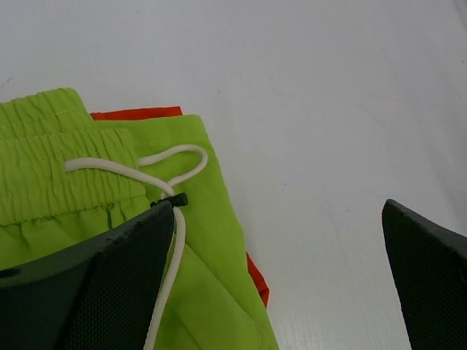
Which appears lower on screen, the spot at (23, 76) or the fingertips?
the fingertips
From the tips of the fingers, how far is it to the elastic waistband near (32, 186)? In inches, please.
5.5 inches
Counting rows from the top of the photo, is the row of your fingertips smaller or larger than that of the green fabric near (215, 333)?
smaller
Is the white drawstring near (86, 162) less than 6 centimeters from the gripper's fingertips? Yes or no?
no
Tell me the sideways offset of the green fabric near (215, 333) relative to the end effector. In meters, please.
left 0.034 meters
